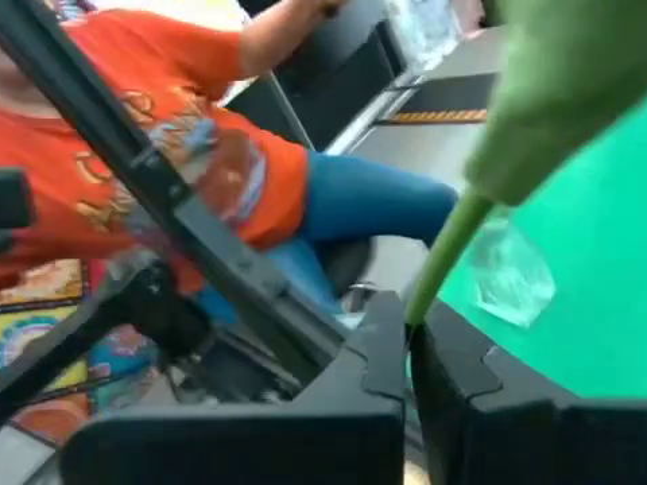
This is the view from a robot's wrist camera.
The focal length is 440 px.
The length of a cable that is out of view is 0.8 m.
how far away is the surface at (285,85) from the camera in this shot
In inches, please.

about 92.9 inches

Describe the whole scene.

A black gripper at the bottom of the view holds a thin green stem that leads up to a wider, blurry green part. On the left, behind a black metal frame, is a person in an orange printed T-shirt and blue trousers. A bright green surface with a clear, crinkled plastic-looking item on it is at the right.

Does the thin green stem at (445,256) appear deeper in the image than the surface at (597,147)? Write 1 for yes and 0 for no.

0

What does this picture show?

A dark gripper holds a green object by its thin stem, with a person in an orange shirt sitting nearby.

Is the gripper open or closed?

It is closed around something.

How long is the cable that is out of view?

0.8 m

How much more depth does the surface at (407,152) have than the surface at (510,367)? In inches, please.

about 90.1 inches

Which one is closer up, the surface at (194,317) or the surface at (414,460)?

the surface at (414,460)

